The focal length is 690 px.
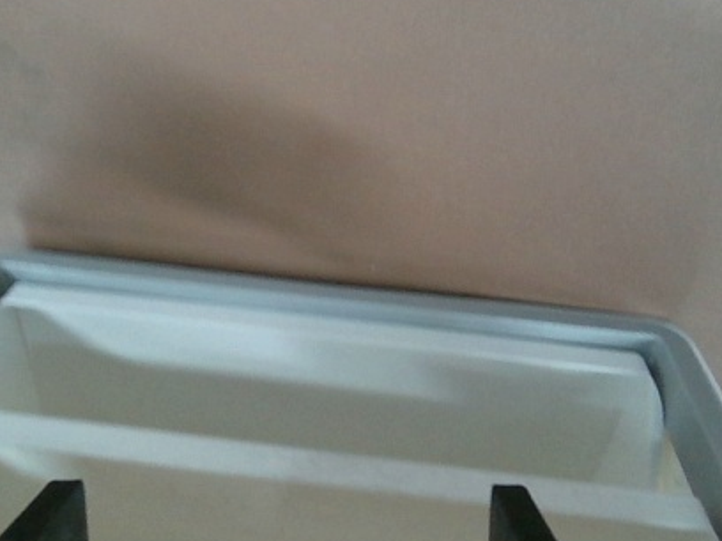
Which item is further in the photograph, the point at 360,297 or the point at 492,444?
the point at 492,444

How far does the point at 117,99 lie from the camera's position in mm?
240

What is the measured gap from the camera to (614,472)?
0.28 metres

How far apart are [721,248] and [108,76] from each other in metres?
0.23

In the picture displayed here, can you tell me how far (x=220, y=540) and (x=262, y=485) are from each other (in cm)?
3.2

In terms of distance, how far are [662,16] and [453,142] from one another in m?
0.07

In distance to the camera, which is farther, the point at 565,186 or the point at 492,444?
the point at 492,444

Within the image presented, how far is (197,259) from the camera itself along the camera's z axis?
0.28m

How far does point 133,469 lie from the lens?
20.6cm

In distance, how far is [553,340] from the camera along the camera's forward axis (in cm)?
26.7

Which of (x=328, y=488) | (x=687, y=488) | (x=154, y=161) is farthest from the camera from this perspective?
(x=154, y=161)

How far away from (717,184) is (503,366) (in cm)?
9.8

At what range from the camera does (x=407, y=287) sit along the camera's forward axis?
0.908 feet

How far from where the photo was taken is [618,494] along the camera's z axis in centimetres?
21.1

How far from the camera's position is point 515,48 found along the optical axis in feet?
0.72

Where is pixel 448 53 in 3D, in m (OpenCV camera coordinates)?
(0.028, -0.070, 0.222)

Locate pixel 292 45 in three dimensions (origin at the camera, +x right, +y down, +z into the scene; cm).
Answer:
(-2.3, -7.4, 22.4)

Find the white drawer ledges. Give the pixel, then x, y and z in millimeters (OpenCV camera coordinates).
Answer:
[291, 453], at (-22, 56, 210)
